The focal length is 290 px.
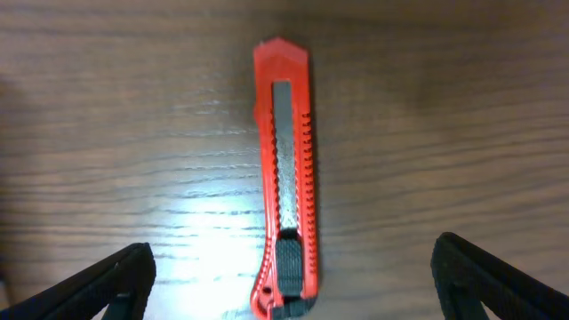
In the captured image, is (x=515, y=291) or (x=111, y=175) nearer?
(x=515, y=291)

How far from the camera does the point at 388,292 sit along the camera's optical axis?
16.1 cm

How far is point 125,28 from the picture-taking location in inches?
5.39

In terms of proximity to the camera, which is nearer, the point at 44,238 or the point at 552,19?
the point at 552,19

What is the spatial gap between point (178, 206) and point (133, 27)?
0.09 m

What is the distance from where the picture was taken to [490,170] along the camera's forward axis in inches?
5.45

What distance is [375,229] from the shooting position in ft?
0.50

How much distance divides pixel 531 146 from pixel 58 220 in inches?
10.07

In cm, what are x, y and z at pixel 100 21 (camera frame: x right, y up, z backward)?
(-8.7, 6.6, -13.7)

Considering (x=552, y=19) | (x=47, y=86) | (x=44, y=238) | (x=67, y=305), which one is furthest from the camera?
(x=44, y=238)

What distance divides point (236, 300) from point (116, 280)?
0.362 ft

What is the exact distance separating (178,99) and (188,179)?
0.138 feet

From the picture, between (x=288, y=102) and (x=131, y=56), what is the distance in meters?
0.08

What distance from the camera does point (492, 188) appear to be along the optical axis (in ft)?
0.46

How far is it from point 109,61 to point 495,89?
0.601 ft

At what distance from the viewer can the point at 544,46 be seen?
0.12 meters

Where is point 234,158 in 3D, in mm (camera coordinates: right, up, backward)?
(-24, 0, -149)

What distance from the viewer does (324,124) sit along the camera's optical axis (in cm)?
14.0

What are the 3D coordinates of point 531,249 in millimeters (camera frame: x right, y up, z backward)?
(128, -47, -147)

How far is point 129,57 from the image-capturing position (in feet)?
0.46

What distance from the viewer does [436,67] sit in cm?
12.9

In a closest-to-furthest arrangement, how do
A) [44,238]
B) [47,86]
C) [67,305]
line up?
[67,305], [47,86], [44,238]
